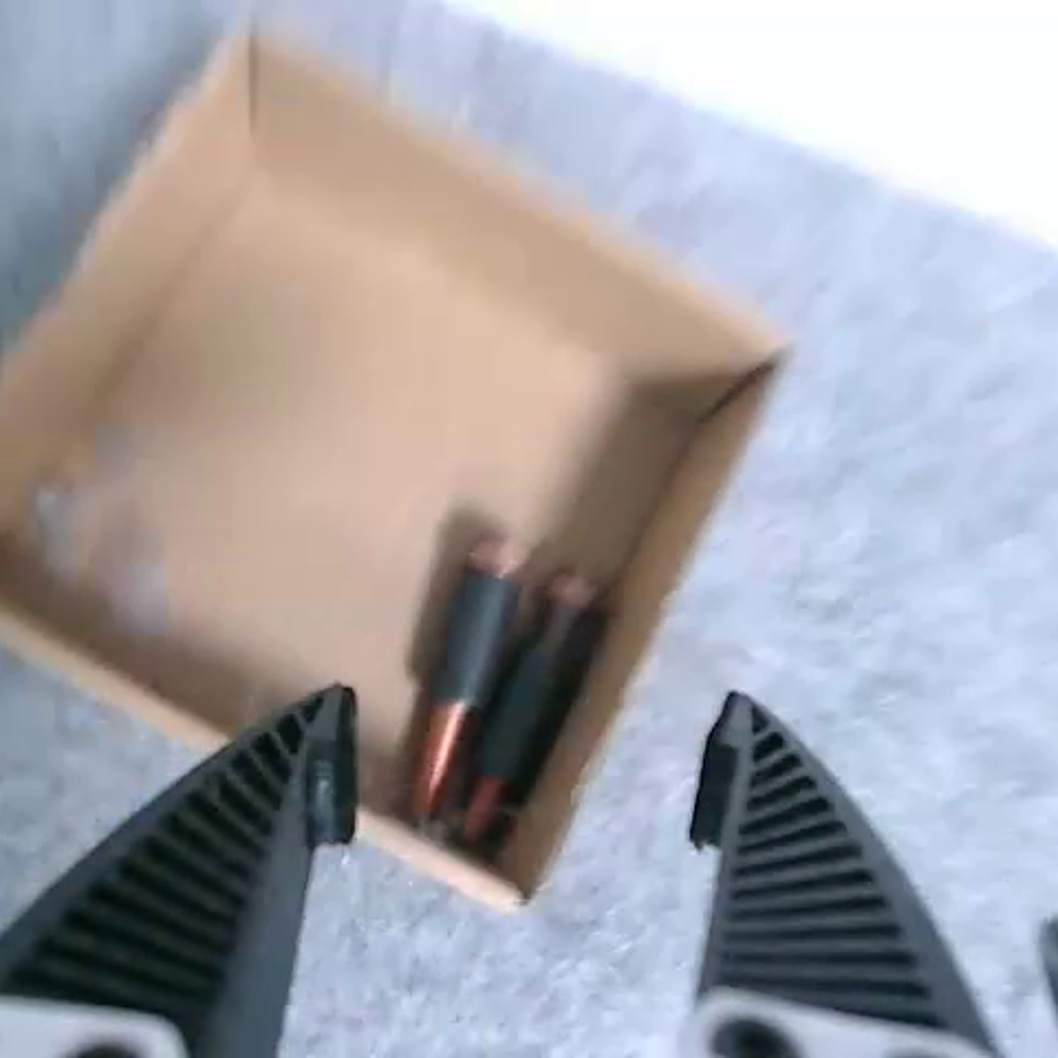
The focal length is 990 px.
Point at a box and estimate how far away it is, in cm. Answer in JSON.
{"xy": [40, 596], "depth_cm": 25.6}
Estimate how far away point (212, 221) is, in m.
0.283
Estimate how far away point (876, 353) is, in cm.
30.8
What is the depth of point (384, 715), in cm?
26.2
